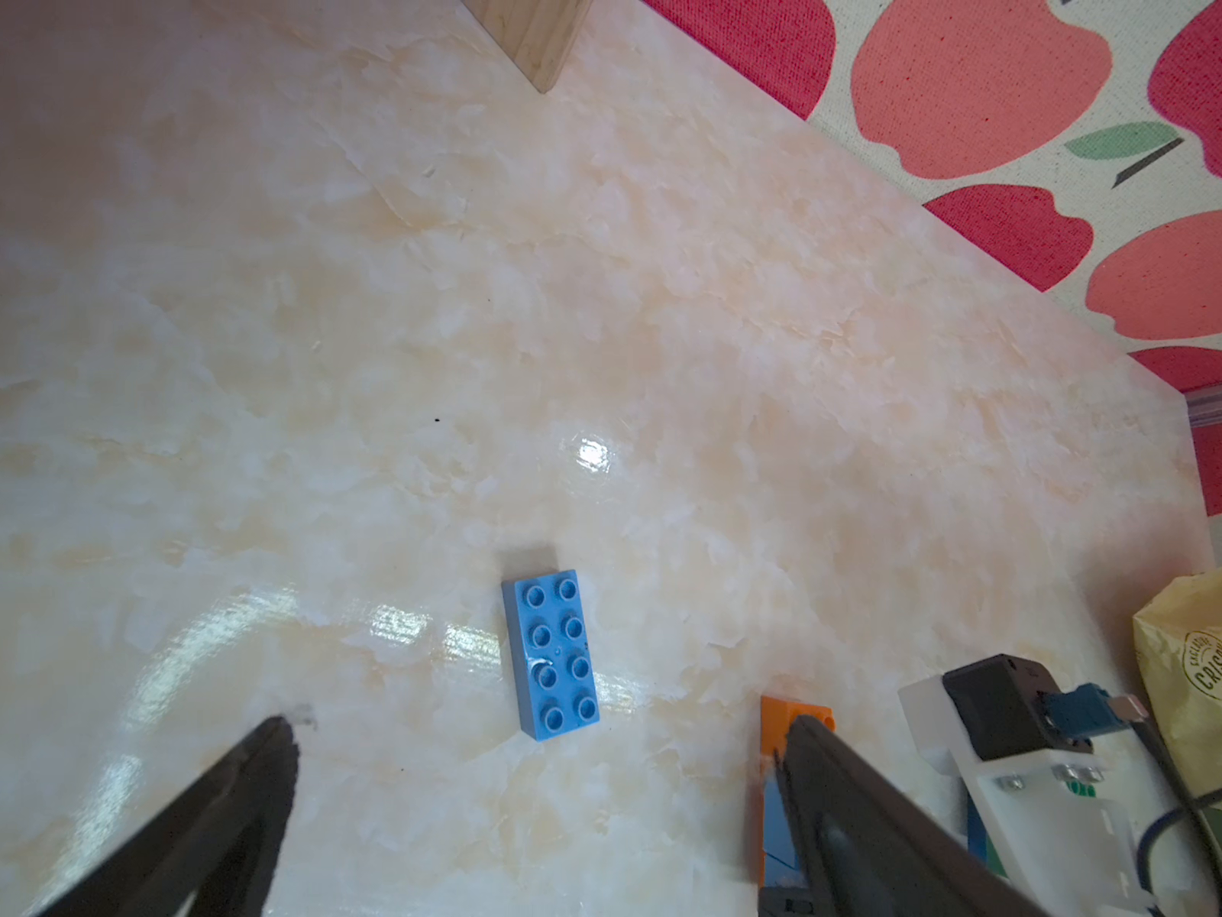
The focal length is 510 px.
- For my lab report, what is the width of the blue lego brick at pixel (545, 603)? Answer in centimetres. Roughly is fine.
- 3 centimetres
